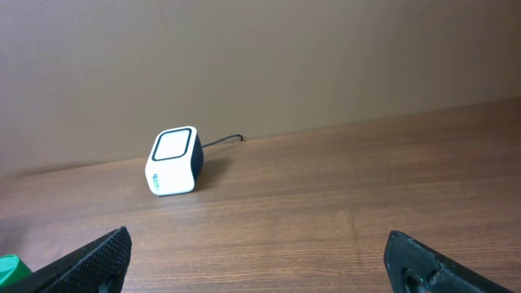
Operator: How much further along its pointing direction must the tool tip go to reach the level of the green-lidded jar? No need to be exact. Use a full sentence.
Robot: Along the tool axis, the green-lidded jar sits beyond the tool tip by 12 cm.
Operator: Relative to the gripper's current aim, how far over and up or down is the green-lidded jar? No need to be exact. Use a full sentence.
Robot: Getting the TCP in line with the green-lidded jar takes 25 cm left and 16 cm down.
